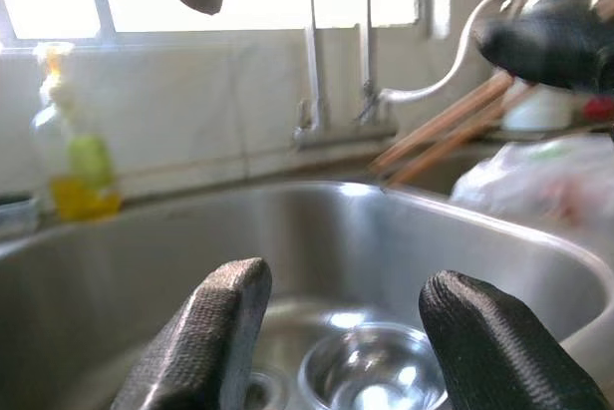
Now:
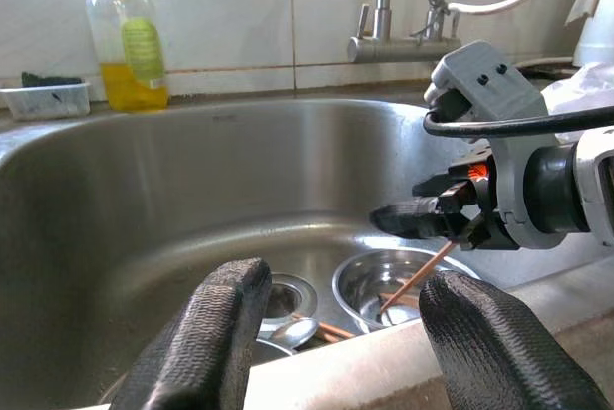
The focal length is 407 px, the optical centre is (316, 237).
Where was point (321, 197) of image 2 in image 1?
[282, 279]
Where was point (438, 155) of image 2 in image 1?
[389, 230]
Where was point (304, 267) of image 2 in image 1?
[272, 357]
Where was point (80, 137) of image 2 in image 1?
[27, 254]
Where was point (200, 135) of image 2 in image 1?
[155, 234]
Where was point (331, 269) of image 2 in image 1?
[299, 356]
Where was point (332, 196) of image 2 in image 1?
[293, 277]
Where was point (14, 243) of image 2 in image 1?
out of view
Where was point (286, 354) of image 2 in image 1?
out of view
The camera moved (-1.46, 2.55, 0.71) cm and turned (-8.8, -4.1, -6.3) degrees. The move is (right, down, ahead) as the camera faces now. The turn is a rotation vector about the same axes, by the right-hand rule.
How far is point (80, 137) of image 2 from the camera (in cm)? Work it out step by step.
In image 1: (27, 254)
Lens distortion: small
With the camera's turn undone = (27, 254) rotated by (8.8, 4.1, 6.3) degrees = (69, 163)
Disparity in y = 163 − 137 = 26 px
Pixels from centre = 163 − 237 = -74 px
Depth = (focal length × move down − pixels from centre × move ahead) ÷ disparity = (407 × 2.55 − (-74) × 0.71) ÷ 26 = (1037.85 − (-52.54)) ÷ 26 = 1090.39 ÷ 26 = 41.9 cm
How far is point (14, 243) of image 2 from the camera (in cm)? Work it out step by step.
In image 1: out of view, so can't triangulate
Depth ≈ 28.4 cm
